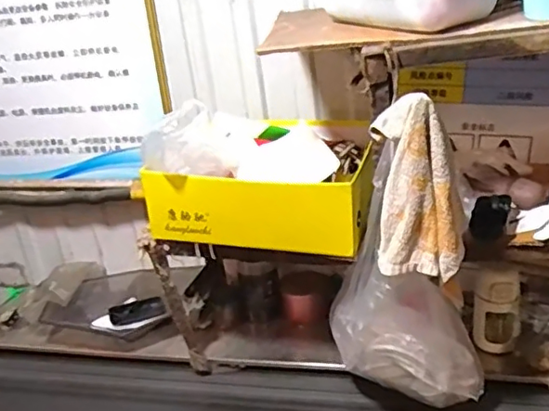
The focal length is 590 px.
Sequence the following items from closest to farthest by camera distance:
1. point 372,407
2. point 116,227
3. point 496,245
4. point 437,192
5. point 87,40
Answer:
point 437,192 < point 496,245 < point 372,407 < point 87,40 < point 116,227

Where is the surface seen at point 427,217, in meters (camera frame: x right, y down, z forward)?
(0.195, 0.015, 0.749)

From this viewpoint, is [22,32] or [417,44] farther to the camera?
[22,32]

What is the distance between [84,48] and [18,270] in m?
0.579

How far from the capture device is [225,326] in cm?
119.5

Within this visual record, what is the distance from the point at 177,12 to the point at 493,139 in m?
0.627

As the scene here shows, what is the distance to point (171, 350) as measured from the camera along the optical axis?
115.6cm

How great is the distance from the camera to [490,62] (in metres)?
0.996

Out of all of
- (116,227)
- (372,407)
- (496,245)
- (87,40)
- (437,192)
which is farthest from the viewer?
(116,227)

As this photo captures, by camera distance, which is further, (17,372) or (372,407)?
(17,372)

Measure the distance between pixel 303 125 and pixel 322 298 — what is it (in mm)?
359

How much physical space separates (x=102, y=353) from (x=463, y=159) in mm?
782

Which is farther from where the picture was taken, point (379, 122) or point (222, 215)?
point (222, 215)

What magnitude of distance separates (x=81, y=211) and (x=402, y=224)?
2.670 ft

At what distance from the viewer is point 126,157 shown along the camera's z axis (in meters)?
1.247

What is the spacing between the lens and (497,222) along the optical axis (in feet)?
2.760

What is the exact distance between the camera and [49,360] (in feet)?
3.876

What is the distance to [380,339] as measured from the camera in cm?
85.7

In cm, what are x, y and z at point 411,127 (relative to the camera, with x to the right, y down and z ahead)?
(17.0, -9.7, 73.0)

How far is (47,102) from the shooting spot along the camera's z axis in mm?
1236

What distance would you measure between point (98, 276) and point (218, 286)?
30.4 cm

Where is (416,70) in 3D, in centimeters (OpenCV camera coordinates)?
(24.6, -23.3, 101.3)

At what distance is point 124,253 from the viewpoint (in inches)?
53.21
